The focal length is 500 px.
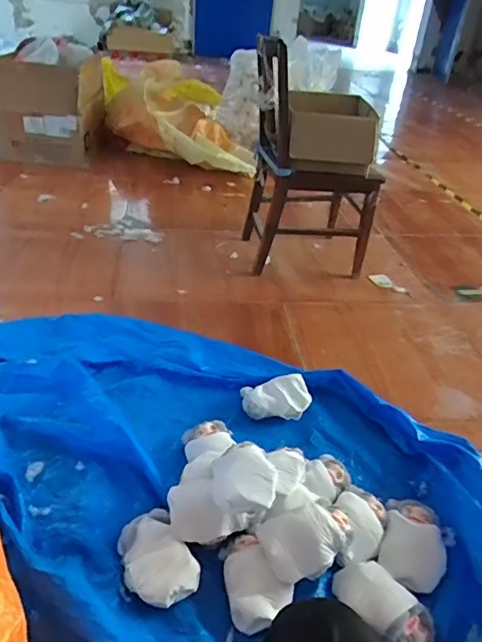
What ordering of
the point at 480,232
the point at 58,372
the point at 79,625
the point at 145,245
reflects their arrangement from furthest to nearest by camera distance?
the point at 480,232 > the point at 145,245 > the point at 58,372 > the point at 79,625

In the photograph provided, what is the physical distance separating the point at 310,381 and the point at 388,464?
291 mm

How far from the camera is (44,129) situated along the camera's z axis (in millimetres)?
2418

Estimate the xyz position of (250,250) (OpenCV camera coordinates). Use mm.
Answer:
(41, -296, 2091)

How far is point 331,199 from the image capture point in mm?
1906

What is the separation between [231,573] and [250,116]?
2.17 m

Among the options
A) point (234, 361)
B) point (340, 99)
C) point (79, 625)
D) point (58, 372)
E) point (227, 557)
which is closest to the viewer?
point (79, 625)

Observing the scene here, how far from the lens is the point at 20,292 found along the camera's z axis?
1.66 metres

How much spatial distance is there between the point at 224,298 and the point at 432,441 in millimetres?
830

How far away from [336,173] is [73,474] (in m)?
1.20

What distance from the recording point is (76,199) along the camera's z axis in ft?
7.49

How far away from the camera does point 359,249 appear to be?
72.00 inches

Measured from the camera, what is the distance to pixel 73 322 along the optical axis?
1.44 metres

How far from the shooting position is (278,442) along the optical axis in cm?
123.3

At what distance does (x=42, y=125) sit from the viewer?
7.909 feet

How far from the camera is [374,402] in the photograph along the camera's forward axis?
1304mm

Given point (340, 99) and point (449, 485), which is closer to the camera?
point (449, 485)

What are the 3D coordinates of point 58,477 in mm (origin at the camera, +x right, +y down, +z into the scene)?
(-399, 341, 1098)

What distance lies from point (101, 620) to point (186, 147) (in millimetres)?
2182

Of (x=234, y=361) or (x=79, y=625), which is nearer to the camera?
(x=79, y=625)

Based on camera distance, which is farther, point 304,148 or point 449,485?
point 304,148

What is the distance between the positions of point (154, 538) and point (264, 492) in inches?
9.02

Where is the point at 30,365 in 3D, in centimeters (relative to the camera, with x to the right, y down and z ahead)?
(-55.6, 11.7, 132.8)
